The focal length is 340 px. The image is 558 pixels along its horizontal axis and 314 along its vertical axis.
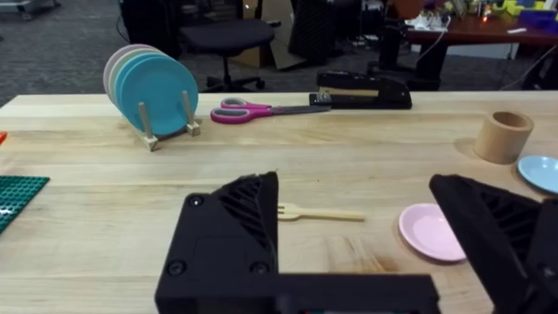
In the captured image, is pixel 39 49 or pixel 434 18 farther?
pixel 39 49

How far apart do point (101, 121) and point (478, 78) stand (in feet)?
9.92

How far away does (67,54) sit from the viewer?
3141mm

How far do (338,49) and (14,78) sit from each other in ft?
9.29

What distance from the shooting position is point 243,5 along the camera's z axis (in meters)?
2.77

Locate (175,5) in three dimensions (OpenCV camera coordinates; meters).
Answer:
(-0.837, -1.230, 2.732)

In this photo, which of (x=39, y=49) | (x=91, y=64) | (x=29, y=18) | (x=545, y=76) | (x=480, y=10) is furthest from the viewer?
(x=29, y=18)

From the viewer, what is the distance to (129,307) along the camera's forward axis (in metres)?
0.30

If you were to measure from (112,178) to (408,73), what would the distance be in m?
2.71

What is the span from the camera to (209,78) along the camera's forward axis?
2583 millimetres

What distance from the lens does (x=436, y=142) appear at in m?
0.52

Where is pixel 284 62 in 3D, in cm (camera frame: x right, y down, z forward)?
(4.9, -83.2, 296.0)

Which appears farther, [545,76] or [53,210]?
[545,76]

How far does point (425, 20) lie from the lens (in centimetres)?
137.9

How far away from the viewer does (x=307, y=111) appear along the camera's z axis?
58.8 cm

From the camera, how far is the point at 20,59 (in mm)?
3026

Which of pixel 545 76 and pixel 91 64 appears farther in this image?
pixel 91 64

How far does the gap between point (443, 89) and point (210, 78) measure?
1.80m

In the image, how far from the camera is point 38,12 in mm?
4285

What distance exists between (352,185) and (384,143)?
0.380ft

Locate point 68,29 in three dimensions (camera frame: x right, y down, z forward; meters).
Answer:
(-2.336, -1.419, 3.740)

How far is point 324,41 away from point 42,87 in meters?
2.29

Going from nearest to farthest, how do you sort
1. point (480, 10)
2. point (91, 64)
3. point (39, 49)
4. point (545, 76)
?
point (480, 10) < point (545, 76) < point (91, 64) < point (39, 49)
